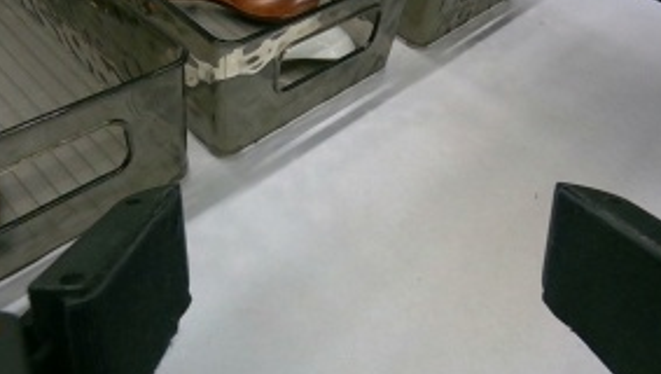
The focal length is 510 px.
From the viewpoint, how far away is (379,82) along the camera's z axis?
1.136 feet

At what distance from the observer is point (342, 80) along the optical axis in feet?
1.055

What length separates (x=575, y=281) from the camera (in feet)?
0.300

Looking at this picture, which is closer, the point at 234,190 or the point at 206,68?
the point at 206,68

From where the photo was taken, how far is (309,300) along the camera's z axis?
0.235 meters

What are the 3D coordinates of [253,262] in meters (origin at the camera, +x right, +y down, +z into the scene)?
(-0.037, 0.036, 0.242)

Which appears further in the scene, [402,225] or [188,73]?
[402,225]

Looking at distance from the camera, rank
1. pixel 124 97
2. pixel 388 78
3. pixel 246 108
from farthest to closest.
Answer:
pixel 388 78 > pixel 246 108 > pixel 124 97

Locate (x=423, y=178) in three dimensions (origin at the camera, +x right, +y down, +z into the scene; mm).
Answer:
(54, -5, 296)

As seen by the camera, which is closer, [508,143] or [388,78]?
[508,143]

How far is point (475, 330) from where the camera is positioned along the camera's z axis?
0.240m

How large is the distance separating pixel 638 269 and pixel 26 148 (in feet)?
0.614

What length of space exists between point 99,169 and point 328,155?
4.84 inches

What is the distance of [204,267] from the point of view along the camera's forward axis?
0.236 m

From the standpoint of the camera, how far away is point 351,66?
318 mm

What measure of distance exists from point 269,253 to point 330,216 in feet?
0.130

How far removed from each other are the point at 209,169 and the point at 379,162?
9.8 cm

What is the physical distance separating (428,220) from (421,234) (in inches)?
0.44

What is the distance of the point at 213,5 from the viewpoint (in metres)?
0.367

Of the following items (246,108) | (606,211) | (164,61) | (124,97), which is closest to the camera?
(606,211)

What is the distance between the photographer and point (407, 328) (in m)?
0.234

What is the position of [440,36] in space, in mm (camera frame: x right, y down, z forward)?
(84, -116, 387)

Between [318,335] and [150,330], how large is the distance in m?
0.149
